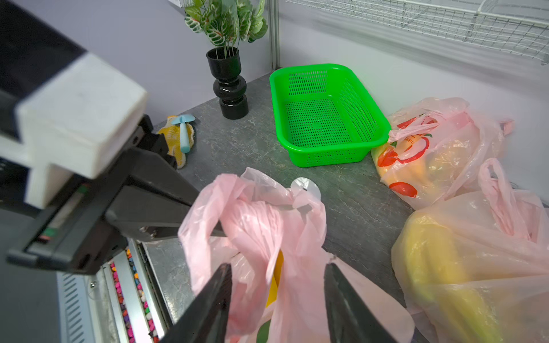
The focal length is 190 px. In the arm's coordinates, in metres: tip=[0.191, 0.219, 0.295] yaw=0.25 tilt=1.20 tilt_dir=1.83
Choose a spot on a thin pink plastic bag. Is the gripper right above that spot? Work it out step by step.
Thin pink plastic bag: at (260, 231)
Going straight down, the gripper lands at: (283, 329)
Error right in the image ≈ -0.010 m
Error up in the image ≈ 0.022 m
Image right, in the arm's axes = (cos(yaw), sin(yaw)) = (cos(0.25), sin(0.25)) = (0.969, 0.247)
Image up, in the arm's axes = (-sin(yaw), cos(yaw)) = (-0.247, 0.969)
Move = error right × image right + error up × image up = -0.010 × (0.969, 0.247) + 0.022 × (-0.247, 0.969) = (-0.015, 0.019) m
Goal = tip + move = (0.191, 0.219) + (-0.015, 0.019) = (0.176, 0.238) m
Length of the move = √((-0.015)² + 0.019²) = 0.024 m
Lined up (within 0.02 m)? 0.024 ≥ 0.02, so no
